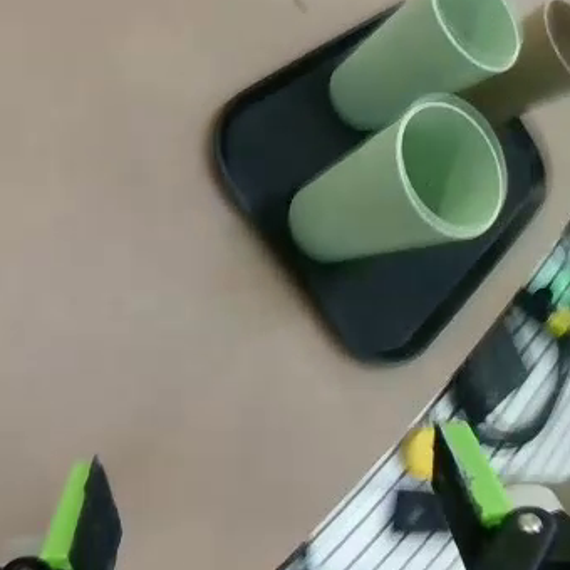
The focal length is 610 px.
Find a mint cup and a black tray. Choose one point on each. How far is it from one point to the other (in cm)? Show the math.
Mint cup: pixel (446, 145), depth ≈ 40.2 cm
Black tray: pixel (386, 305), depth ≈ 49.8 cm
Offset across the image ≈ 12.5 cm
Depth offset = 49.8 - 40.2 = 9.6 cm
Distance = √(offset across the image² + depth offset²) = √(12.5² + 9.6²) = 15.8 cm
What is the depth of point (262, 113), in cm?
47.4
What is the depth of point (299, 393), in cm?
45.2
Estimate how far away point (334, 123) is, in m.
0.505
